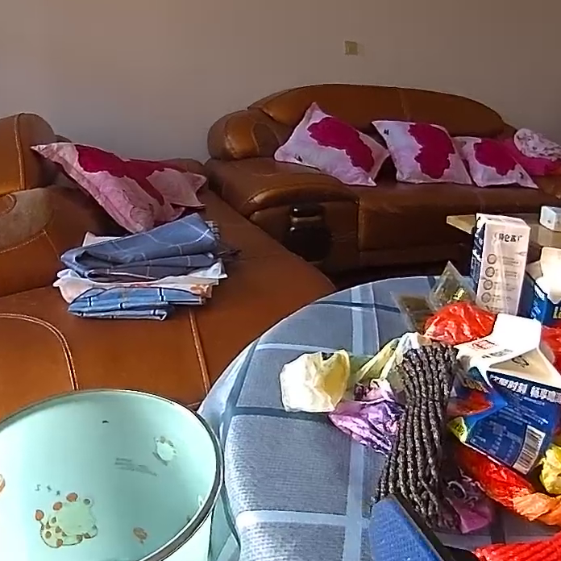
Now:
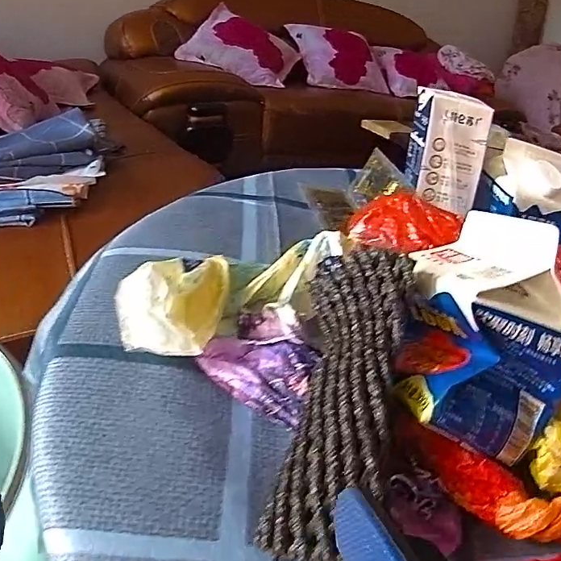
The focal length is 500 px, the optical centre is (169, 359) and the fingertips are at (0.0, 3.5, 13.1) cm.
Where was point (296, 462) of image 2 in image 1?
[390, 474]
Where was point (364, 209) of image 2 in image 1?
[436, 315]
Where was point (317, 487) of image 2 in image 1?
[403, 488]
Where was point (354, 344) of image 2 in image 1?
[422, 399]
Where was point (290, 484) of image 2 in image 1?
[387, 487]
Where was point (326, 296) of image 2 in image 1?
[407, 373]
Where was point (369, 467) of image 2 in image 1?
[434, 477]
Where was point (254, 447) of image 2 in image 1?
[365, 467]
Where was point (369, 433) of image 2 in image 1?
[432, 454]
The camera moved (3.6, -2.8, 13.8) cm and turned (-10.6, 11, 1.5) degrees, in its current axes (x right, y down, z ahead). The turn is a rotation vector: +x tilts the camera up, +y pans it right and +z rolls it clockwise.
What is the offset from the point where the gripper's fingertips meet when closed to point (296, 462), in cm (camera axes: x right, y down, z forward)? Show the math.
Match in image 1: (390, 474)
Lens distortion: too large to triangulate
Depth ≈ 16.3 cm
Right of the camera ≈ 4.3 cm
Down from the camera ≈ 3.5 cm
Offset = (right, down, depth) − fingertips = (4.3, 3.5, 16.3) − (0.0, 3.5, 13.1) = (4.3, 0.0, 3.2) cm
Between the fingers? no
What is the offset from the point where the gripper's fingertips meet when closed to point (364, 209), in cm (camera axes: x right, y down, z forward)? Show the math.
Match in image 1: (436, 315)
Lens distortion: too large to triangulate
Depth ≈ 26.0 cm
Right of the camera ≈ 11.1 cm
Down from the camera ≈ -8.5 cm
Offset = (right, down, depth) − fingertips = (11.1, -8.5, 26.0) − (0.0, 3.5, 13.1) = (11.1, -12.0, 12.9) cm
Between the fingers? no
